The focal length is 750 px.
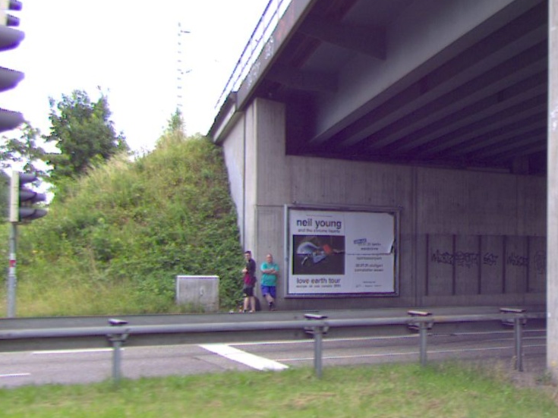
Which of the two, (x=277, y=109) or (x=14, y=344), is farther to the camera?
(x=277, y=109)

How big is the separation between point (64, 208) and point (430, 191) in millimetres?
12306

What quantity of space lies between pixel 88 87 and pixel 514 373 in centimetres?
4762

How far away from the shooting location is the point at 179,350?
13360mm

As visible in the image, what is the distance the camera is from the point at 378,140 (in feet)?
78.7

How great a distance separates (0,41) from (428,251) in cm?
1899

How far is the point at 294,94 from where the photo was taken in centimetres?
2503

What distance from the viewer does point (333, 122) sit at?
21417mm

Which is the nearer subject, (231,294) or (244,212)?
(231,294)

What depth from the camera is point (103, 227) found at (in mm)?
26696

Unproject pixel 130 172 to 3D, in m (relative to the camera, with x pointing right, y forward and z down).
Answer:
(-5.30, 29.85, -1.26)

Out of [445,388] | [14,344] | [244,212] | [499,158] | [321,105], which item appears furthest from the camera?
[499,158]

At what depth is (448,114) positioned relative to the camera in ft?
67.4

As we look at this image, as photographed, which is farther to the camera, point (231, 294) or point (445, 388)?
point (231, 294)

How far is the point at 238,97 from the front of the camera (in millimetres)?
24439

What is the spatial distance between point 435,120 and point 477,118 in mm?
1240

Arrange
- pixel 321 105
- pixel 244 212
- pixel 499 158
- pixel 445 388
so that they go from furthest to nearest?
pixel 499 158 > pixel 244 212 > pixel 321 105 > pixel 445 388

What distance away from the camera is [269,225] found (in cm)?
2307

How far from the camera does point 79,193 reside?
95.1ft

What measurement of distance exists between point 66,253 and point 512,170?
14.9 metres

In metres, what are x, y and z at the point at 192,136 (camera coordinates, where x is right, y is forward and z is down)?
(-3.37, 32.41, -2.82)

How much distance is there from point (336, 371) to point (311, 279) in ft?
49.3

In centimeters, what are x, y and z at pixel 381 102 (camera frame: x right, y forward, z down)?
(274, 2011, -276)
